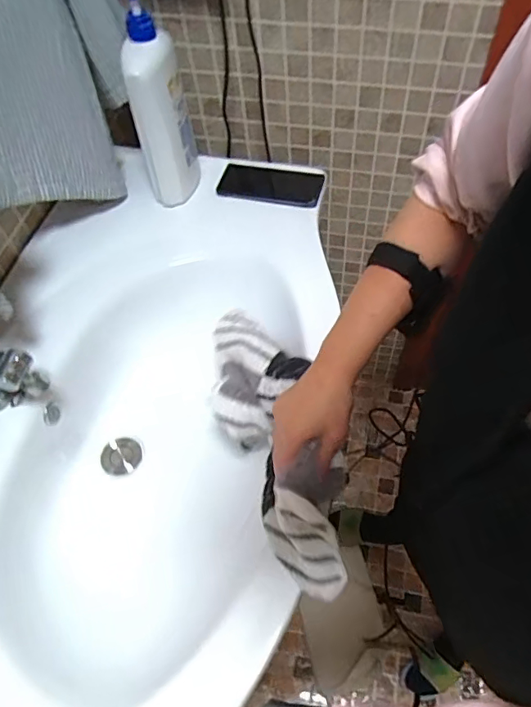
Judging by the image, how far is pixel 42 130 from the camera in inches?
26.76

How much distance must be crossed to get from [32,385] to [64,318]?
17.3 centimetres

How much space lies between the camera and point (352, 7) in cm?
77.0

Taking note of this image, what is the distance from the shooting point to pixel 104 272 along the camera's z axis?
2.494 ft

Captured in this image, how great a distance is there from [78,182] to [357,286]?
49.1 centimetres

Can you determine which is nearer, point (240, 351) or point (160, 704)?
point (160, 704)

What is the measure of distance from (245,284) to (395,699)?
3.591 feet

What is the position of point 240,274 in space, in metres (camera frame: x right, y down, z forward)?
(-0.037, -0.127, 0.810)

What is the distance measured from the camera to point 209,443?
783mm

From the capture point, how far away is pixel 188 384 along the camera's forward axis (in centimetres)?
80.6

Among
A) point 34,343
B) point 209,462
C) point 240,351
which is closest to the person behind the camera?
point 240,351

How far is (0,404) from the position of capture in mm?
643

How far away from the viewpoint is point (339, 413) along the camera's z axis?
1.549 ft

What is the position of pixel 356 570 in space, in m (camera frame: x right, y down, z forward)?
(0.258, 0.614, 1.315)

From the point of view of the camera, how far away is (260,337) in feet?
1.90

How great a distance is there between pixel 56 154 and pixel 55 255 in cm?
14.1

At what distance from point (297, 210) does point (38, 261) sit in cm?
40.4

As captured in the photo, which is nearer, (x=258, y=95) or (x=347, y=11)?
(x=347, y=11)

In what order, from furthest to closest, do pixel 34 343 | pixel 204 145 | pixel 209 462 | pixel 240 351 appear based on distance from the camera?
1. pixel 204 145
2. pixel 209 462
3. pixel 34 343
4. pixel 240 351

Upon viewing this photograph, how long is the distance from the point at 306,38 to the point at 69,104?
1.300 ft

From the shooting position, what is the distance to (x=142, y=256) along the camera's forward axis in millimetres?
780

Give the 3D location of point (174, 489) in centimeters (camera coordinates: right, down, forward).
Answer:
(-13.6, 20.8, 73.7)

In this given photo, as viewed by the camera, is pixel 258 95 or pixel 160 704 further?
pixel 258 95
